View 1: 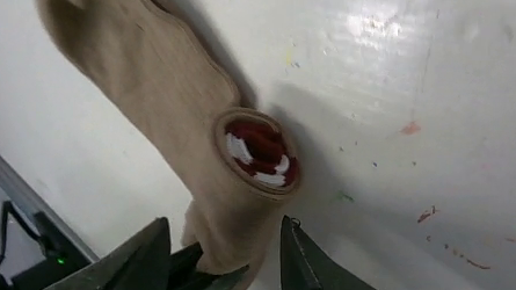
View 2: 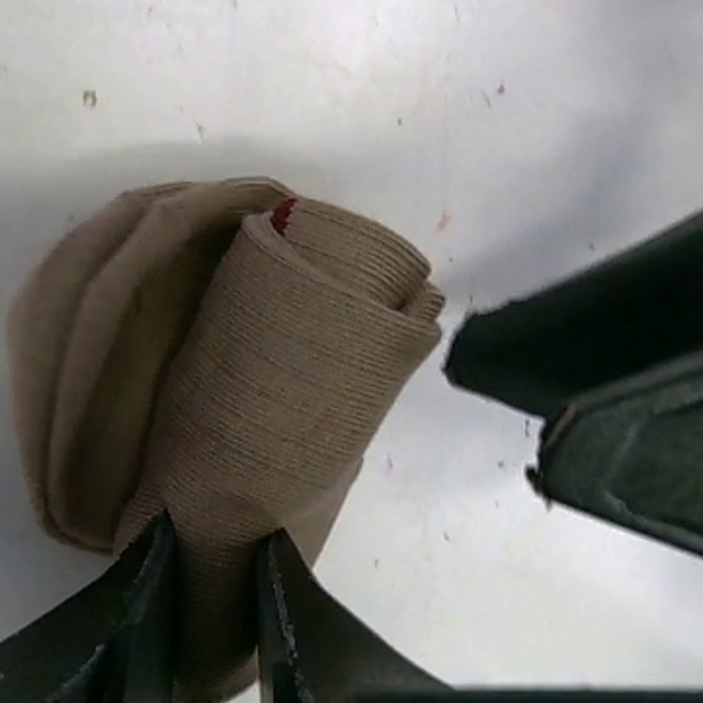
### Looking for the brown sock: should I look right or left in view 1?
left

